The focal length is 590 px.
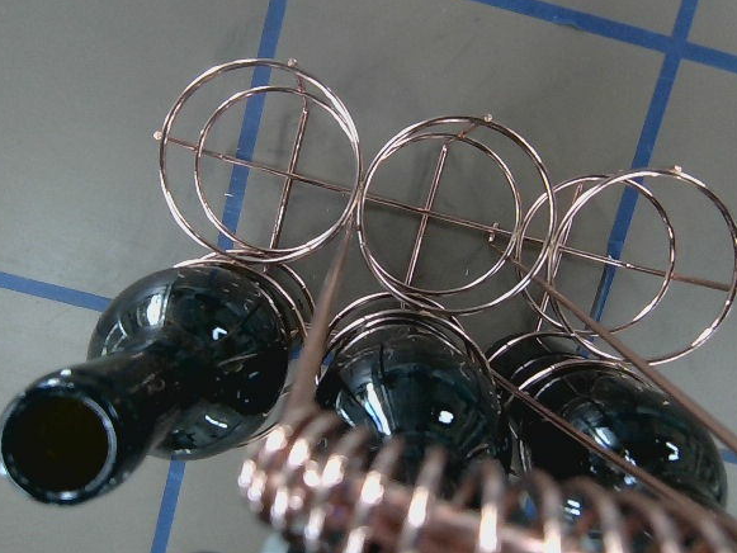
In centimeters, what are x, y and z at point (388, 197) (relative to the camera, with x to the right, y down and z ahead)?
(1.3, -4.9, 36.2)

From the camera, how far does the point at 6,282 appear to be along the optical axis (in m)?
0.373

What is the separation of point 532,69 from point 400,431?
0.268 metres

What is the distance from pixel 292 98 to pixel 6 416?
27.3 cm

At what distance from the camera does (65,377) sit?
123 mm

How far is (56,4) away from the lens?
0.348 m

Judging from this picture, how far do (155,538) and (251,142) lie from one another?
27.1 cm

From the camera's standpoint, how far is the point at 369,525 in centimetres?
11.3

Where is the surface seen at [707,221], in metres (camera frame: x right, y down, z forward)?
(0.212, -0.035, 0.363)

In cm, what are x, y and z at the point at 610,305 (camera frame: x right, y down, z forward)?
(15.4, 1.8, 37.1)

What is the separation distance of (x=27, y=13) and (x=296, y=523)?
0.363 m

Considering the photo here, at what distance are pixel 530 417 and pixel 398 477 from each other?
13.1cm

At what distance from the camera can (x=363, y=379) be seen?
183mm

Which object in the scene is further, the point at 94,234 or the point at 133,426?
the point at 94,234

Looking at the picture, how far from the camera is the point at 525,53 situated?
350 mm

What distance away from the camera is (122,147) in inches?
14.18

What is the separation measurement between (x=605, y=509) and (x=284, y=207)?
273mm

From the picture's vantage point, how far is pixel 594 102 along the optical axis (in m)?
0.353

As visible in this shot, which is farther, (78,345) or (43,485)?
(78,345)

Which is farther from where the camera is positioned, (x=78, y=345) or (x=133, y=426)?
(x=78, y=345)

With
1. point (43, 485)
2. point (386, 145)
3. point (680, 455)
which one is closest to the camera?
point (43, 485)

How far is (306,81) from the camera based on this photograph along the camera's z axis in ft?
1.155

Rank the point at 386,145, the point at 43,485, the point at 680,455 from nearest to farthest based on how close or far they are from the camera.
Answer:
the point at 43,485 → the point at 680,455 → the point at 386,145
